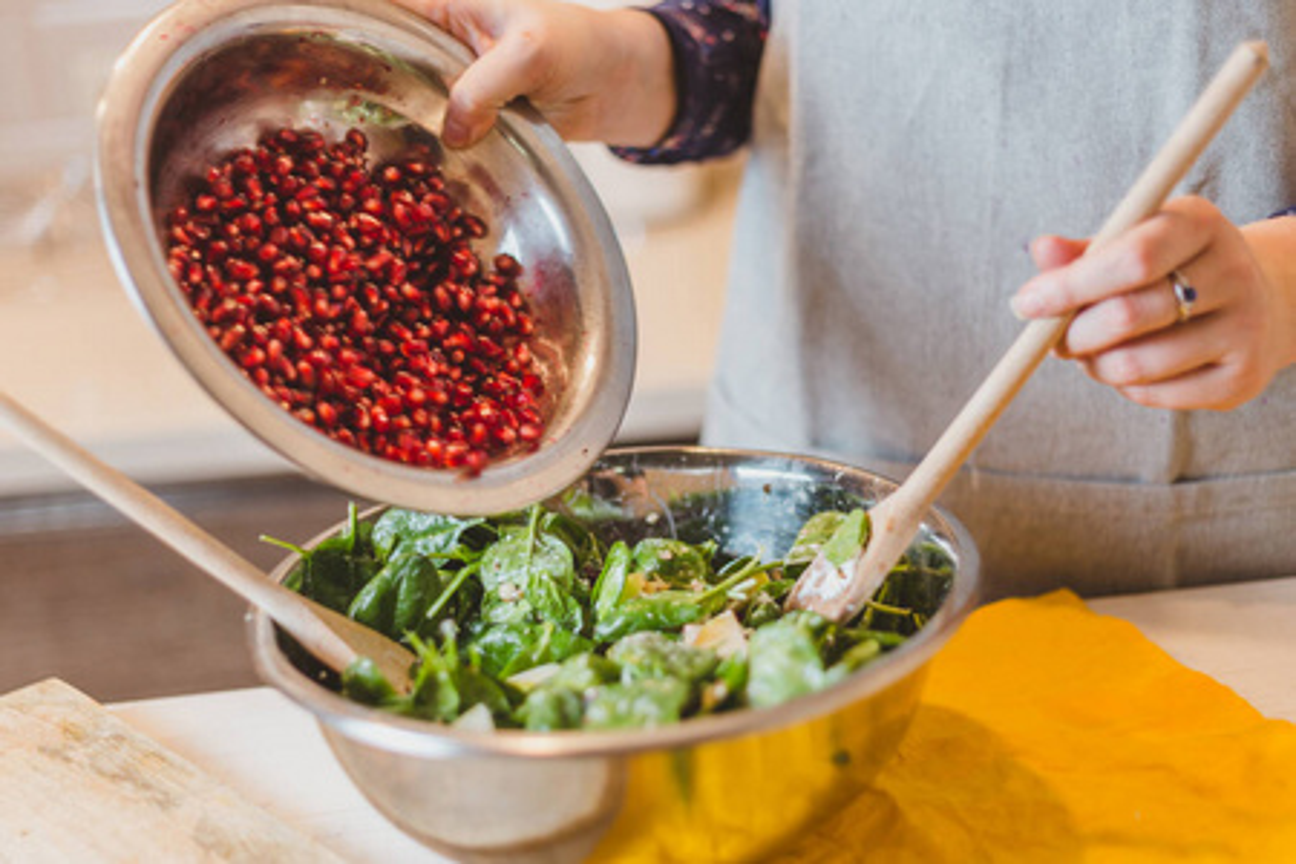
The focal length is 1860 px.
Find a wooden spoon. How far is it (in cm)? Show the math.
Location: (1015, 367)
Edge pixels: (825, 614), (1262, 44)
Span in pixels = sqrt((1262 - 825)^2 + (614 - 44)^2) = 718 px
Real span: about 29.4 cm
Distance from the camera = focal length * real span / span in pixels = 1860 * 29.4 / 718 = 76.2 cm
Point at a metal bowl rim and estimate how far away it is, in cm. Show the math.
Location: (617, 741)
Edge pixels: (295, 701), (974, 603)
Span in pixels = sqrt((974 - 295)^2 + (701 - 603)^2) = 686 px
Real span: about 24.5 cm
Distance from the camera = focal length * real span / span in pixels = 1860 * 24.5 / 686 = 66.4 cm
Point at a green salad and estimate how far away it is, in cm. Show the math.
Location: (597, 614)
Edge pixels: (286, 580), (925, 620)
Span in pixels = sqrt((925 - 286)^2 + (620 - 580)^2) = 640 px
Real span: about 27.2 cm
Distance from the camera = focal length * real span / span in pixels = 1860 * 27.2 / 640 = 79.0 cm
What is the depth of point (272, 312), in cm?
77.4
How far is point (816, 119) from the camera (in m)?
1.033
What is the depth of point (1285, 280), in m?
0.802
